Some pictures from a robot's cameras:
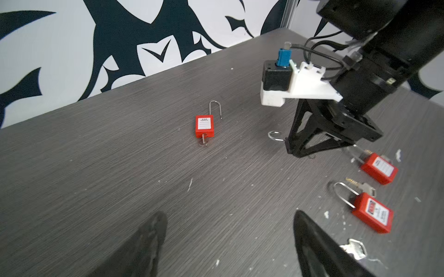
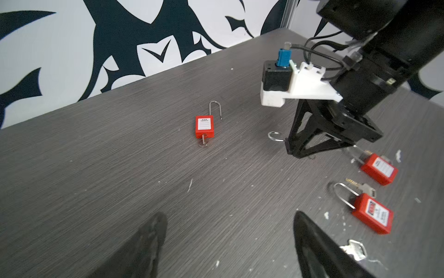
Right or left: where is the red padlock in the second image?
Right
